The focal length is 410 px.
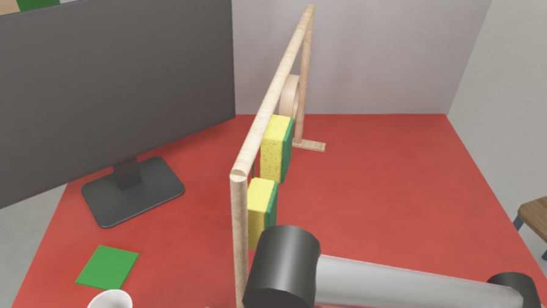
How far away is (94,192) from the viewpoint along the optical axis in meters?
1.015

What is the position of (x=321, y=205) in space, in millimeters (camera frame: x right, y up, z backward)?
(119, -127, -1023)

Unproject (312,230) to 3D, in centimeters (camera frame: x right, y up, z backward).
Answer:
(9.1, -17.8, -96.3)

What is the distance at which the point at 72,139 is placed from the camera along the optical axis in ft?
2.794

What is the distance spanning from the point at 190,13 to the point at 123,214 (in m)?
0.484

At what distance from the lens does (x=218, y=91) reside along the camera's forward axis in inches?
40.08

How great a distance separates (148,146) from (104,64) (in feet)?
0.789

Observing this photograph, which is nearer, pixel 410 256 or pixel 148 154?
pixel 410 256

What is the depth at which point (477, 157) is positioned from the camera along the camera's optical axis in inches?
88.42

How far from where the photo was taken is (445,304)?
0.577 meters

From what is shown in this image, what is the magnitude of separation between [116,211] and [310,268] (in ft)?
2.174

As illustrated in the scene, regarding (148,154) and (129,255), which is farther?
(148,154)

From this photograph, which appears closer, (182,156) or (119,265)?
(119,265)

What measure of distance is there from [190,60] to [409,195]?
25.19 inches

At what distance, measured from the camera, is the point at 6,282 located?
62.65 inches

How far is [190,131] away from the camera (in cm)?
103.5

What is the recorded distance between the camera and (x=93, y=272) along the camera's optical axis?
85.2 centimetres
